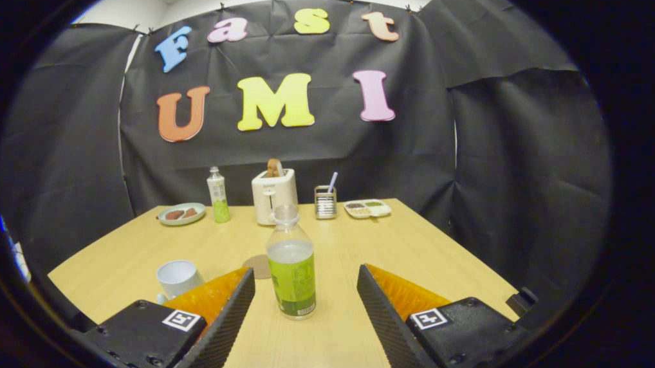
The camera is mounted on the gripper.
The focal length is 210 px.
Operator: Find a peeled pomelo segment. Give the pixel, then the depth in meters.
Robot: This photo doesn't show any peeled pomelo segment.
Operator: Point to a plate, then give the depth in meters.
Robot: (182, 213), 0.656 meters
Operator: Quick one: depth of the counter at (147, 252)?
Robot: I'd estimate 0.360 meters.
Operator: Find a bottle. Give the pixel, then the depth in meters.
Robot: (291, 262), 0.205 meters
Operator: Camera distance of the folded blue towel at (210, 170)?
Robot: I don't see a folded blue towel.
